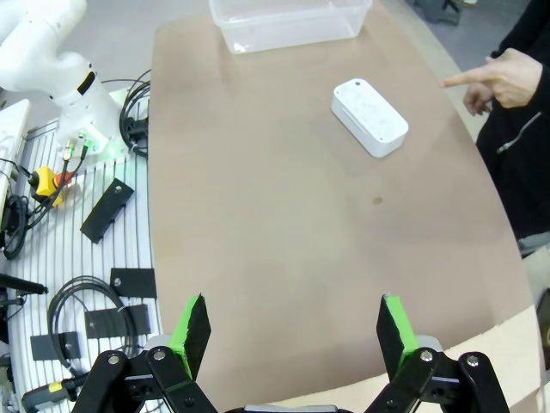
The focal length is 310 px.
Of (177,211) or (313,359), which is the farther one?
(177,211)

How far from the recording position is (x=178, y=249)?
45.4 centimetres

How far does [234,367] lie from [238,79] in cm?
50.7

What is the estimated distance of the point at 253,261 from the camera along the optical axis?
1.451 ft

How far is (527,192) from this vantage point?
0.481m

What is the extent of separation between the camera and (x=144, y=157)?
0.674 metres

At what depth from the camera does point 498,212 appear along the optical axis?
0.448 metres

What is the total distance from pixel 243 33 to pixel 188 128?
0.217 meters

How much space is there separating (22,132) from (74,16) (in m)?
0.481

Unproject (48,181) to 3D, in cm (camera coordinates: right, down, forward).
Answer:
(-54.3, -8.0, 60.5)

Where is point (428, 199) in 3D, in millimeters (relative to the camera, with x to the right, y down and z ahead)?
(248, -25, 463)

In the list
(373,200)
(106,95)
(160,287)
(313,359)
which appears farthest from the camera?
(106,95)

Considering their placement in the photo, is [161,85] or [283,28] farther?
[161,85]

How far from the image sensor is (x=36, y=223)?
0.602 meters

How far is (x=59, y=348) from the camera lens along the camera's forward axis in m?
0.509

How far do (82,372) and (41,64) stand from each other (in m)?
0.618

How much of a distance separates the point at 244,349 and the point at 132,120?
596 millimetres

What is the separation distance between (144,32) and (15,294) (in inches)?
83.72

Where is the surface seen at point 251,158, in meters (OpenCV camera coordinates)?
(-0.039, -0.091, 0.502)

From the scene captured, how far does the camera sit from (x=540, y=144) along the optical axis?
1.348 feet

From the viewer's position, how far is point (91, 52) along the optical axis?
1.912 m

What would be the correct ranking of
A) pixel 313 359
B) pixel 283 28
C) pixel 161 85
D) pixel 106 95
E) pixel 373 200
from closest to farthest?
pixel 313 359, pixel 373 200, pixel 283 28, pixel 161 85, pixel 106 95

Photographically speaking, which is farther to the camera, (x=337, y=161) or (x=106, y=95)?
(x=106, y=95)
